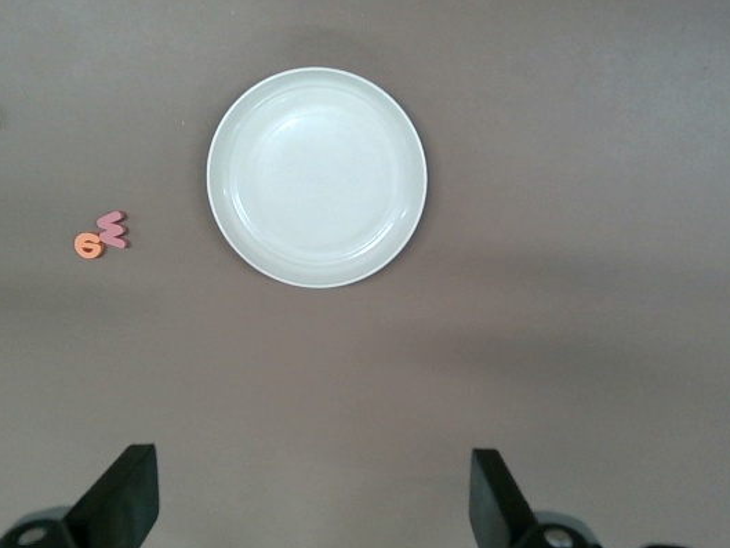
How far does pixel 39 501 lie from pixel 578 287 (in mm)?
632

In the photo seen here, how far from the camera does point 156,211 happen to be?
508 mm

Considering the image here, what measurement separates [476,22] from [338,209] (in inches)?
8.15

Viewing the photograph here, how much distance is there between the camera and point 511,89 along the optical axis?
1.595 ft

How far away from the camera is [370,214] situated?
51.0 cm

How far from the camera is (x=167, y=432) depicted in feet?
1.876

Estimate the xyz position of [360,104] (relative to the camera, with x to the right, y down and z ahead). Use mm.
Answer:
(-4, -153, 478)

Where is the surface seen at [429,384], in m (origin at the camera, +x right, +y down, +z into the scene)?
(0.067, 0.115, 0.562)

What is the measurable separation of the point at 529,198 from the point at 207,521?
0.495m

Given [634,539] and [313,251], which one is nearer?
[313,251]

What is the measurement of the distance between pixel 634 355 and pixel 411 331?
0.233 metres

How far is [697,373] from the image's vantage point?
0.565 metres

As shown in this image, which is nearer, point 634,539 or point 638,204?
point 638,204

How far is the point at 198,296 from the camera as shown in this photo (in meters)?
0.532

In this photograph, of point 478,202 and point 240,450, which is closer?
point 478,202

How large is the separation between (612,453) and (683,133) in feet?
1.117

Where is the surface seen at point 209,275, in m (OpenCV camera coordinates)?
(-0.155, 0.001, 0.526)

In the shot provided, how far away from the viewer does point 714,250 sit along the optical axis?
0.531 m

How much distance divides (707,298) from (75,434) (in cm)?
67.7

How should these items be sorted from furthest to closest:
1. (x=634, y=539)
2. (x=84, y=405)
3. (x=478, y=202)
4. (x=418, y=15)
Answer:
(x=634, y=539), (x=84, y=405), (x=478, y=202), (x=418, y=15)

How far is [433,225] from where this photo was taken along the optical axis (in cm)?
51.8

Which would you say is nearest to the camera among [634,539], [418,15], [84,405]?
[418,15]

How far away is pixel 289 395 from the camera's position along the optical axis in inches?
22.13
